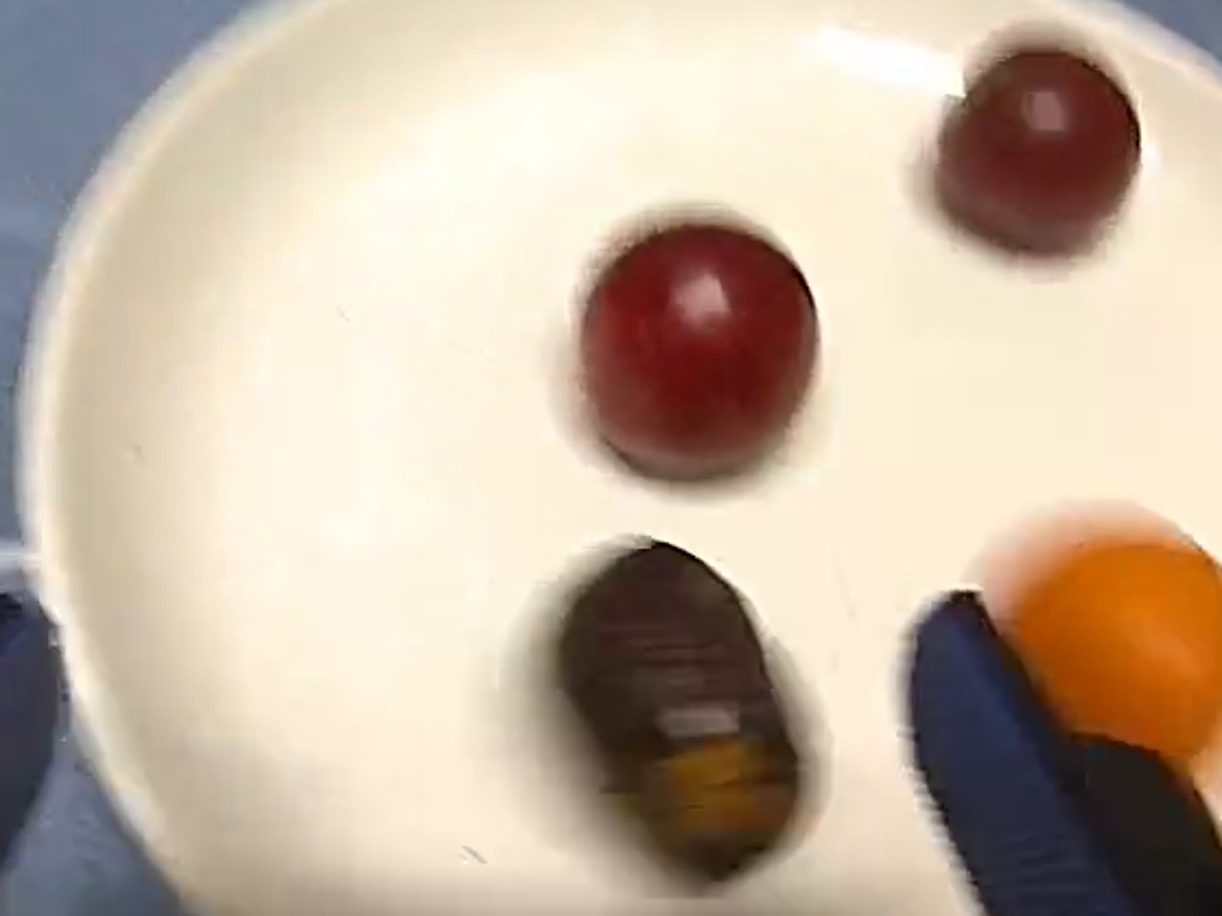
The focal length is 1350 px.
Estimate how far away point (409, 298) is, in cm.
23.1
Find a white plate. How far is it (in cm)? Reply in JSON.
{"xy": [278, 237], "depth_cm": 22.7}
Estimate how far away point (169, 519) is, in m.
0.18
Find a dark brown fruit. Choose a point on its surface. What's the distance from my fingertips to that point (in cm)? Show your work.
Where the fingertips would meet: at (475, 620), depth ≈ 13.1 cm
Dark brown fruit: at (683, 718), depth ≈ 15.5 cm
Forward = object depth − fingertip depth = 15.5 − 13.1 = 2.4 cm
Right of the fingertips ≈ 2.5 cm
Down from the fingertips ≈ 1.9 cm
Total distance = √(forward² + right² + down²) = √(2.4² + 2.5² + 1.9²) = 4.0 cm
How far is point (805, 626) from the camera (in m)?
0.19
